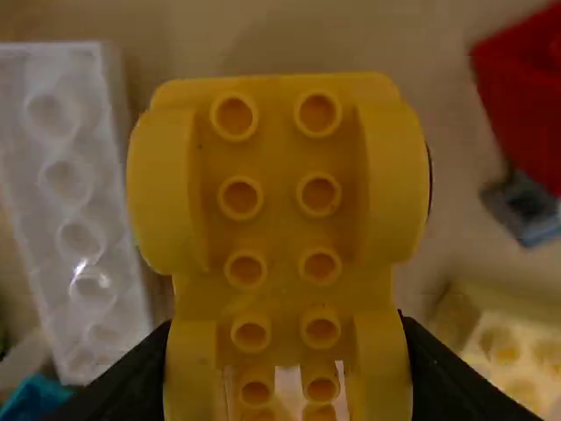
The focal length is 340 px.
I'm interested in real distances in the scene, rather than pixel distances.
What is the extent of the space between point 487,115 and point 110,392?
11.0cm

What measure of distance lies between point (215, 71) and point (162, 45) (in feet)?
0.050

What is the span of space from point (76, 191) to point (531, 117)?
0.116m

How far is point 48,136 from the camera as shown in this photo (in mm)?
88

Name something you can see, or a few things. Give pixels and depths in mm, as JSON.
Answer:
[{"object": "pale yellow studded block", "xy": [507, 345], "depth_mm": 99}, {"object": "car-body block", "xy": [287, 202], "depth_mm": 70}, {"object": "red block", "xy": [526, 100], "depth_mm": 78}, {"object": "long white studded block", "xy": [80, 202], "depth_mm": 94}]

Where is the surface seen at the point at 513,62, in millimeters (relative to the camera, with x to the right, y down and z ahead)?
(52, -35, 79)

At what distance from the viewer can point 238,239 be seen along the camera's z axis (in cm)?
7.1

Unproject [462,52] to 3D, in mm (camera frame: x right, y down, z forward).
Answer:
(47, -43, 91)

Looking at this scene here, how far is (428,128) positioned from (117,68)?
0.085 meters

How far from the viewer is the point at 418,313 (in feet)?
0.390

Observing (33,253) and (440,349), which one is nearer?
(440,349)

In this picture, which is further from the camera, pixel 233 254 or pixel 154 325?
pixel 154 325

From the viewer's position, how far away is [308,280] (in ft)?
0.233

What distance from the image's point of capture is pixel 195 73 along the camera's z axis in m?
0.093

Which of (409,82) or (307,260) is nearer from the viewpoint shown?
(307,260)

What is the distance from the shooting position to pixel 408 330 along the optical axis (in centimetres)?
7.7

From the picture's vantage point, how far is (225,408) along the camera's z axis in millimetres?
78

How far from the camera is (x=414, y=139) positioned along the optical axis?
0.201 feet
